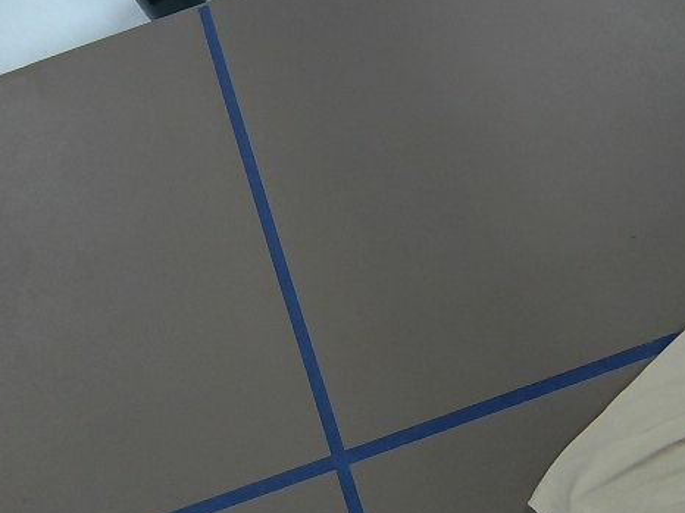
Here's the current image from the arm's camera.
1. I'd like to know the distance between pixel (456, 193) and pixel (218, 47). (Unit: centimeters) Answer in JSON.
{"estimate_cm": 24.1}
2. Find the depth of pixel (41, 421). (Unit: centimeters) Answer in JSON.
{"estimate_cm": 52.5}
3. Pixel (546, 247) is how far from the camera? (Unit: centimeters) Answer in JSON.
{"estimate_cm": 50.5}
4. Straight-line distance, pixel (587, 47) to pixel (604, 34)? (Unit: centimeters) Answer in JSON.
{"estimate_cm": 1.9}
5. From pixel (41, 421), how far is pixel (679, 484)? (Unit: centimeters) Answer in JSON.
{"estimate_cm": 45.5}
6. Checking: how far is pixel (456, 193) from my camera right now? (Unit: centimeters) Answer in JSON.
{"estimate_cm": 52.5}
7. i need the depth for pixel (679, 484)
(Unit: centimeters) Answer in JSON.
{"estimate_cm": 45.0}
